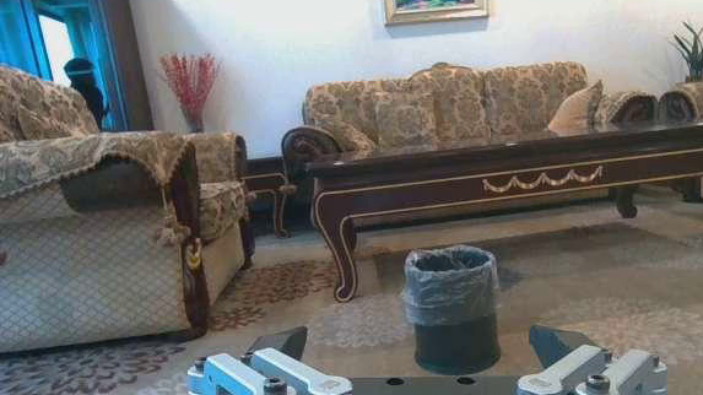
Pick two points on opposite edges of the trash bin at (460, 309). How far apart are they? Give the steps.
Physical size ≈ 21.9 cm
Edges: (405, 312), (495, 308)
Apparent size = √((495 - 405)² + (312 - 308)²) = 90 px
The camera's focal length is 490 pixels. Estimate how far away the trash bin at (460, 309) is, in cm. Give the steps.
Depth = focal length × physical size / apparent size = 490 × 21.9 / 90 = 119.2 cm
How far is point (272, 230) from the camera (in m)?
3.21
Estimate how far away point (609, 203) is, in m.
3.03
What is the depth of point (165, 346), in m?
1.54
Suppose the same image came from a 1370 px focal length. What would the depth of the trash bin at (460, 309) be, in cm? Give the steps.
Depth = focal length × physical size / apparent size = 1370 × 21.9 / 90 = 333.4 cm
